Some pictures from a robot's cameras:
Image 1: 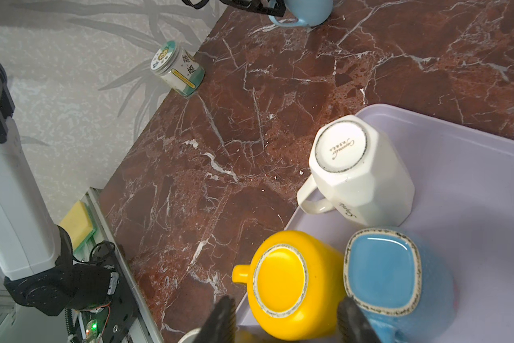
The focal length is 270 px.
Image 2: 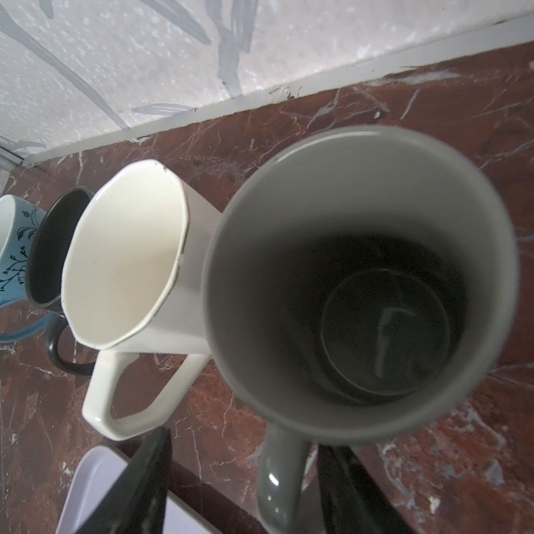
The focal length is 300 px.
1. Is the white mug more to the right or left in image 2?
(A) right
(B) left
(B) left
